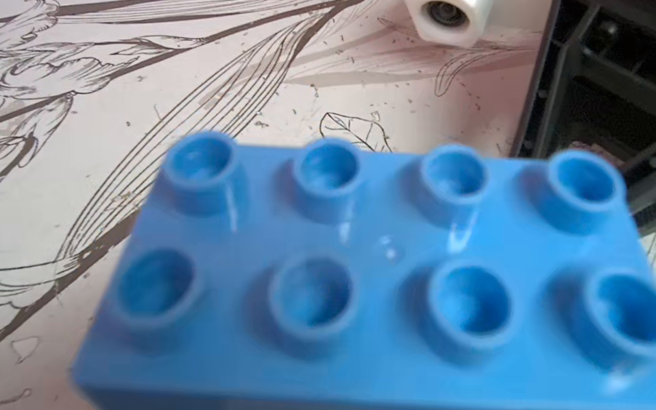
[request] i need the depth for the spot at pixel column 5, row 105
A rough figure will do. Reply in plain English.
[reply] The camera is 22 cm from the spot at pixel column 5, row 105.
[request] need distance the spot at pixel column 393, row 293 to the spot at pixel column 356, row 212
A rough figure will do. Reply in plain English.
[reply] It's about 1 cm.
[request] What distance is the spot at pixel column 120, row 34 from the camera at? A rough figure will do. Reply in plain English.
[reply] 26 cm.
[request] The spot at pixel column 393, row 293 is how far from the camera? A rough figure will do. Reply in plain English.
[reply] The depth is 5 cm.
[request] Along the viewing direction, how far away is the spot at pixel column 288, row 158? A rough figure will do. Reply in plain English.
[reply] Maybe 6 cm.
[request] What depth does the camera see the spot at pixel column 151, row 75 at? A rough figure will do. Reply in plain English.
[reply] It's 23 cm away.
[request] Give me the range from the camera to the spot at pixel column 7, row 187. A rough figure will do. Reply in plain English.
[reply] It's about 19 cm away.
